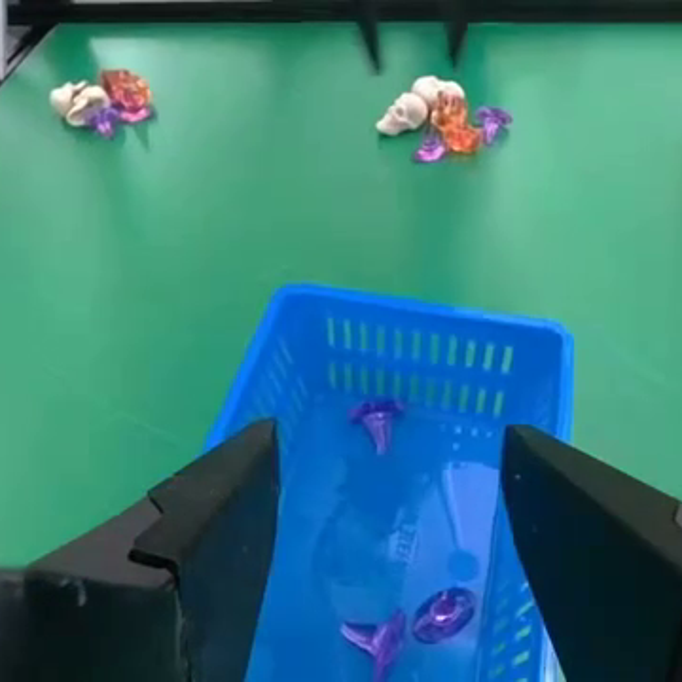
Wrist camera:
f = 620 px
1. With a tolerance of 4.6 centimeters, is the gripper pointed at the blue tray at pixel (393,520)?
No
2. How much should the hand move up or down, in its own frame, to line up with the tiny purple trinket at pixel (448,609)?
The up/down offset of the tiny purple trinket at pixel (448,609) from the tool axis, in the end effector's frame, is 10 centimeters down.
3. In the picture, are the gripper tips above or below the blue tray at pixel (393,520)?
In the picture, the gripper tips are above the blue tray at pixel (393,520).
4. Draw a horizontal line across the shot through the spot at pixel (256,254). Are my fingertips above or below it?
In the shot, the fingertips are below the spot at pixel (256,254).
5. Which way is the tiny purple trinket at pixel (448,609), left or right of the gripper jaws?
The lateral correction needed for the tiny purple trinket at pixel (448,609) is to the right.
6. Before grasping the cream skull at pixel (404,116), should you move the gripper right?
Yes
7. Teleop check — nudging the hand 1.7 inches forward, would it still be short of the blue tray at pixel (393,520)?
Yes
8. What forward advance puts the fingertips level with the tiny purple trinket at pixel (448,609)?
The fingertips would draw level with the tiny purple trinket at pixel (448,609) after a forward move of 7 centimeters.
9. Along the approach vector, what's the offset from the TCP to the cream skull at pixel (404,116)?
In the gripper's forward direction, the gap from the tips to the cream skull at pixel (404,116) measures 32 centimeters.
